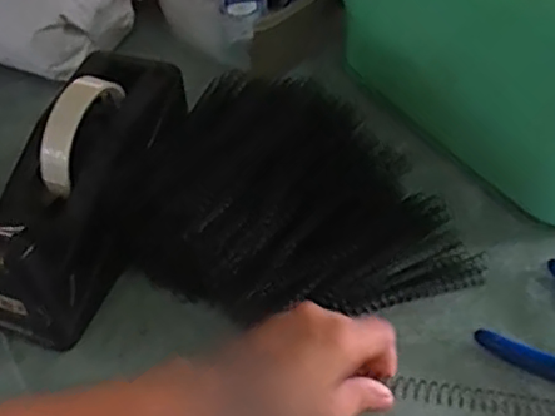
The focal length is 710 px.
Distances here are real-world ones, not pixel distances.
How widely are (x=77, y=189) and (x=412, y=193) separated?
9.33 inches

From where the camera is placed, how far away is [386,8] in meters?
0.541

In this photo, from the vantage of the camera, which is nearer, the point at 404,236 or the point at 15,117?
the point at 404,236

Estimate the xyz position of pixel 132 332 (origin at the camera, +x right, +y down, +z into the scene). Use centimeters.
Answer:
(-9.7, 8.3, 46.6)

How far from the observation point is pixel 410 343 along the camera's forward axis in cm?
45.3

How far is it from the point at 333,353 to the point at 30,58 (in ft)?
1.375

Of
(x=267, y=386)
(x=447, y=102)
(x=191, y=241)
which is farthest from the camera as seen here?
(x=447, y=102)

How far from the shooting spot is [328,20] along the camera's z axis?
2.175 ft

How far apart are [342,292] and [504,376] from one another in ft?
0.359

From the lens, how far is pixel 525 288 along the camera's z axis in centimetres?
47.9

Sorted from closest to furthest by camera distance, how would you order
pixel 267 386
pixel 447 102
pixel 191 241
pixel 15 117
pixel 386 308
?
pixel 267 386 → pixel 191 241 → pixel 386 308 → pixel 447 102 → pixel 15 117

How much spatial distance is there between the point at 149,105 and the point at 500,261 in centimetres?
26.6

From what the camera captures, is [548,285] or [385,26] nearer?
[548,285]

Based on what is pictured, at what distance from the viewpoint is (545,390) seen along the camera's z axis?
427 millimetres

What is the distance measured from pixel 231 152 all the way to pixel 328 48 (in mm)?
227

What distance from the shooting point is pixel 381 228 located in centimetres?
49.3

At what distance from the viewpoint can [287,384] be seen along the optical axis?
341mm

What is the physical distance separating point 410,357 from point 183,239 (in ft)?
0.529

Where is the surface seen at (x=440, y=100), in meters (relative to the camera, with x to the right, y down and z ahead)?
(0.125, -0.083, 0.555)

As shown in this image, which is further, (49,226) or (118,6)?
(118,6)

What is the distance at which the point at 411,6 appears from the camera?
515 millimetres

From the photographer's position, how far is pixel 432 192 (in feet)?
1.722

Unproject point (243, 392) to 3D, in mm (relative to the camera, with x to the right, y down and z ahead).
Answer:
(-16, 89, 337)
